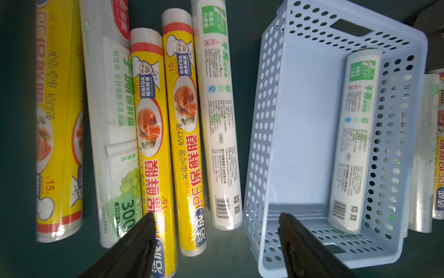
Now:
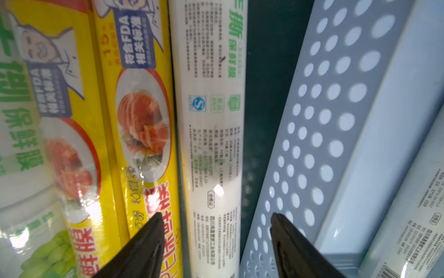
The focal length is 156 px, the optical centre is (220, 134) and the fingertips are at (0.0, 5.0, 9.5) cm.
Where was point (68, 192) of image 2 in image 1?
[148, 137]
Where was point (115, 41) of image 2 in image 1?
[176, 65]
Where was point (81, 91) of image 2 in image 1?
[159, 86]
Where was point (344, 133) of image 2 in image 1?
[276, 95]
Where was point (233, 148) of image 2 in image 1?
[229, 111]
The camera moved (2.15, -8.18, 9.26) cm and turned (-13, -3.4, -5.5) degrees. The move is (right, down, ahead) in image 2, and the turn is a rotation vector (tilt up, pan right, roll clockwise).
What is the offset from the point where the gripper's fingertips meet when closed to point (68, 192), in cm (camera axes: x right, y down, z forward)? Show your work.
Same point in image 1: (148, 137)
Lens distortion: small
Without the rotation = (148, 137) rotated by (13, 3.4, 5.5) degrees = (159, 95)
Disparity in y = 95 - 192 = -97 px
Pixels from centre = 95 - 134 = -39 px
Depth = (focal length * move down - pixels from centre * move ahead) / disparity = (156 * (-8.18) - (-39) * 9.26) / (-97) = (-1276.08 - (-361.14)) / (-97) = -914.94 / (-97) = 9.4 cm
Right of the camera: about -9.1 cm
Down from the camera: about 3.3 cm
Offset = (right, down, depth) - fingertips = (-9.1, 3.3, 9.4) - (0.0, 5.0, 9.5) = (-9.1, -1.7, -0.1) cm
Between the fingers? no
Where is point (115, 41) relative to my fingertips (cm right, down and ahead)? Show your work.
Same point in image 1: (176, 65)
Lens distortion: small
Without the rotation = (176, 65) rotated by (13, 3.4, 5.5) degrees = (190, 14)
Disparity in x = 190 - 115 = 75 px
Pixels from centre = 190 - 220 = -30 px
Depth = (focal length * move right - pixels from centre * move ahead) / disparity = (156 * 2.15 - (-30) * 9.26) / 75 = (335.4 - (-277.8)) / 75 = 613.2 / 75 = 8.2 cm
Right of the camera: about -5.5 cm
Down from the camera: about -4.6 cm
Offset = (right, down, depth) - fingertips = (-5.5, -4.6, 8.2) - (0.0, 5.0, 9.5) = (-5.5, -9.6, -1.3) cm
Between the fingers? no
